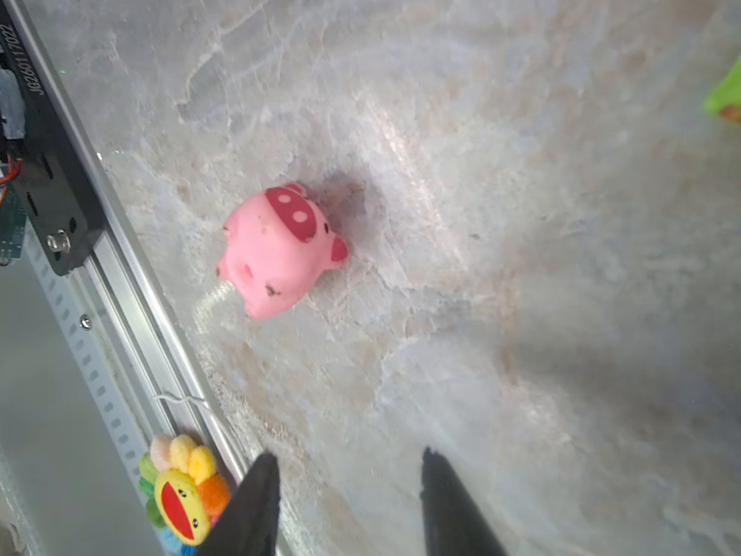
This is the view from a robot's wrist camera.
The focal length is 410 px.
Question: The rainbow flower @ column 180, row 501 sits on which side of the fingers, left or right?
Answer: left

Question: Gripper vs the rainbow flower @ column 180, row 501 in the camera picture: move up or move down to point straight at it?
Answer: down

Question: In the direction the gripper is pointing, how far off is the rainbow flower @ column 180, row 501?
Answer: 74 millimeters

